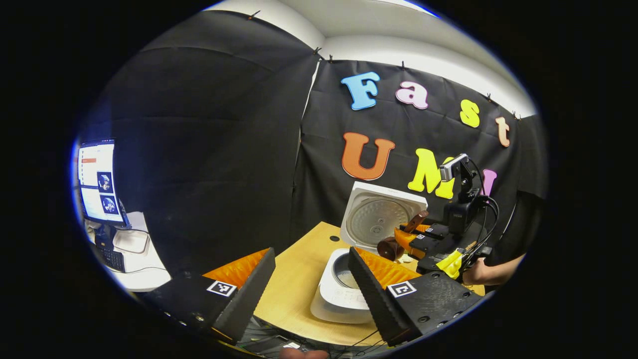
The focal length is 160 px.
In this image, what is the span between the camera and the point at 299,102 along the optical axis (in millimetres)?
896

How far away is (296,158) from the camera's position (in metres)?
1.03

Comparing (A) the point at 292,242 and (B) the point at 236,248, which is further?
(A) the point at 292,242

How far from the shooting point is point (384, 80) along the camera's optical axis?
802mm

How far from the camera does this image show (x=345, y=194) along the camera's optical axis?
0.97 metres

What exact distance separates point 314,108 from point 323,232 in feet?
2.86

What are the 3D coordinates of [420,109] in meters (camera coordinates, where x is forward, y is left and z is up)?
(0.760, -0.653, 0.528)

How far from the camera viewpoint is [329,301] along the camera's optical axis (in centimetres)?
22.0

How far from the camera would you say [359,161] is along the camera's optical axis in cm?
93.7

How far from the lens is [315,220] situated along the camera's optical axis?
1051 mm

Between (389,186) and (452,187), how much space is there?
43.3 cm

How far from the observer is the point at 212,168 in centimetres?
57.2

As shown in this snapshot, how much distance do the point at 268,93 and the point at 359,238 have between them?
33.48 inches

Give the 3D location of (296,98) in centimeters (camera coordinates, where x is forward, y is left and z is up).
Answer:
(86.0, 13.5, 59.2)

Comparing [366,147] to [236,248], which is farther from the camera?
[366,147]

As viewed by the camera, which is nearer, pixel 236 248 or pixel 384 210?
pixel 384 210

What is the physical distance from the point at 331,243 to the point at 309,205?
40.6cm

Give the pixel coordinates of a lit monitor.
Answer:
(99, 182)
